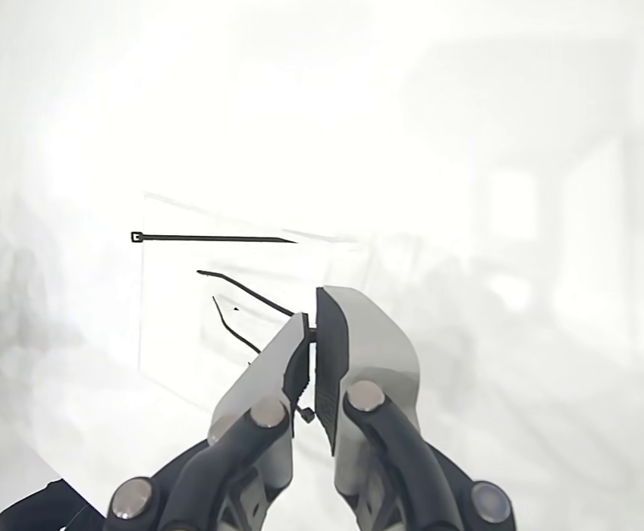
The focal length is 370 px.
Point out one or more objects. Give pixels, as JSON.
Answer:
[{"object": "zip tie", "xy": [250, 291]}]

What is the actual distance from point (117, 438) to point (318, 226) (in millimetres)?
252

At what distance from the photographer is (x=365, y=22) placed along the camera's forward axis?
0.15 m

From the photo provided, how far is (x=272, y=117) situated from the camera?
0.17 m

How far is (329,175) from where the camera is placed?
0.547ft

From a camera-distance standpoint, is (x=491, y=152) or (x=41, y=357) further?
(x=41, y=357)

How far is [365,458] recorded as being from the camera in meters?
0.07

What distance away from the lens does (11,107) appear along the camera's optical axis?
0.27 m

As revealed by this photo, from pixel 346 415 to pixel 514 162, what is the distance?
0.11 m

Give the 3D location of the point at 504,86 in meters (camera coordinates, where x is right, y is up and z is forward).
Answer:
(0.065, 0.064, 0.131)

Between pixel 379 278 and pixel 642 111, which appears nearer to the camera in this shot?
pixel 642 111

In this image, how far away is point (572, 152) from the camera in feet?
0.41

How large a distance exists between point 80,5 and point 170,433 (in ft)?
0.93

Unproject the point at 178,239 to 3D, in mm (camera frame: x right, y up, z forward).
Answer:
(-84, 14, 213)

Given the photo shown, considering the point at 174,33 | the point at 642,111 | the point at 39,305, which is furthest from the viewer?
the point at 39,305

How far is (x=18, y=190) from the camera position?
279 mm

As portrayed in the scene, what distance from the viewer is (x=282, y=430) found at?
0.247ft

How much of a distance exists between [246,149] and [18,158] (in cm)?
21.2
